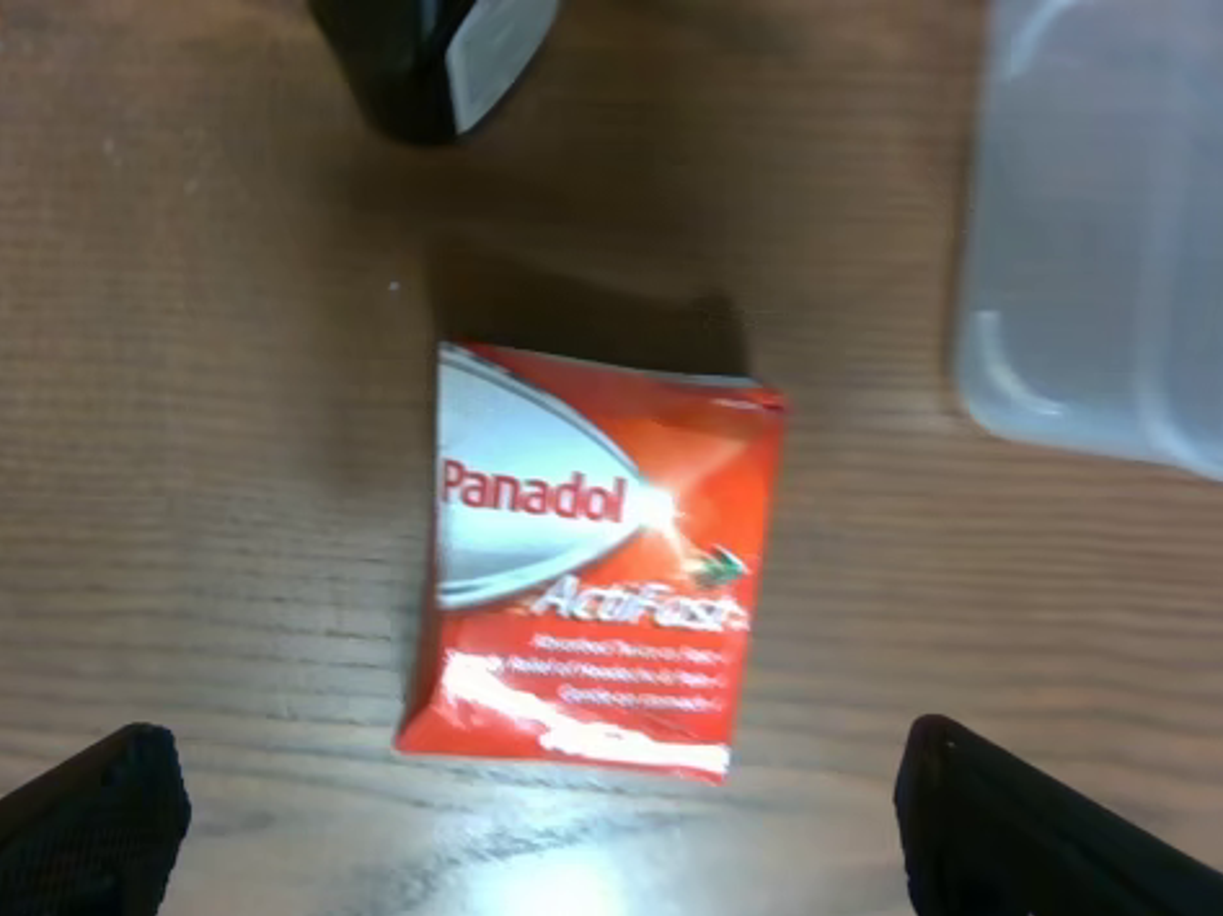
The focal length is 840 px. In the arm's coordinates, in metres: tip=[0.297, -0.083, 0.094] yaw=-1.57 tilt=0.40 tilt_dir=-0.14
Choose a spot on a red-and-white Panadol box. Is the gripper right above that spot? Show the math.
Red-and-white Panadol box: at (603, 464)
Where the gripper would land: (494, 618)
Error right in the image ≈ 0.020 m
Error up in the image ≈ 0.030 m
Image right, in the arm's axes = (cos(yaw), sin(yaw)) = (cos(-1.57), sin(-1.57)) = (0.001, -1.000)
Image up, in the arm's axes = (-sin(yaw), cos(yaw)) = (1.000, 0.001)
Move = error right · image right + error up · image up = 0.020 · (0.001, -1.000) + 0.030 · (1.000, 0.001) = (0.030, -0.020) m
Target = tip + move = (0.297, -0.083) + (0.030, -0.020) = (0.327, -0.103) m
Distance to move = √(0.030² + (-0.020)²) = 0.036 m
Lined up (within 0.02 m)? 0.036 ≥ 0.02, so no
